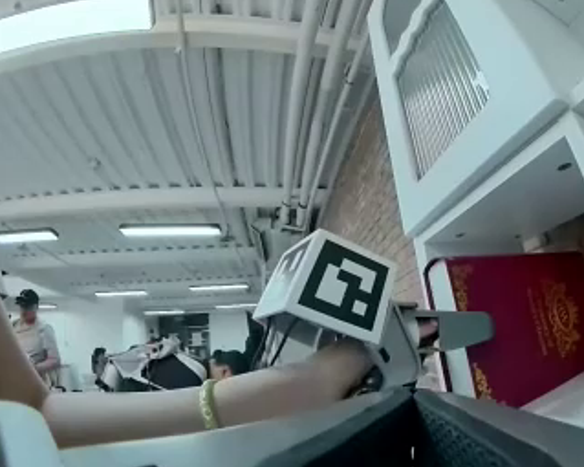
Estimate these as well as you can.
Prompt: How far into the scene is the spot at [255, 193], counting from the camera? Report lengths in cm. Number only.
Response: 332

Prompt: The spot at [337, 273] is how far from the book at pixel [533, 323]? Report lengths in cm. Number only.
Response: 24

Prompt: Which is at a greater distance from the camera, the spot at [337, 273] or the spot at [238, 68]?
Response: spot at [238, 68]

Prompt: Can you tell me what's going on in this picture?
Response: In a large room with a white ceiling and strip lights, someone's arm reaches up to a device carrying a black-and-white marker cube, next to a dark red book with gold decoration and a white cabinet, with other people in the background.

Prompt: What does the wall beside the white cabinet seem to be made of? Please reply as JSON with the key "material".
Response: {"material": "brick"}

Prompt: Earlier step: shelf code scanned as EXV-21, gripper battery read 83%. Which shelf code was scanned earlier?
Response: The shelf code scanned earlier was EXV-21.

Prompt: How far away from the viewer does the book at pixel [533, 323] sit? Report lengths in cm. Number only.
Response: 21

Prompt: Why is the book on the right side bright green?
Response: It's dark red, not green.

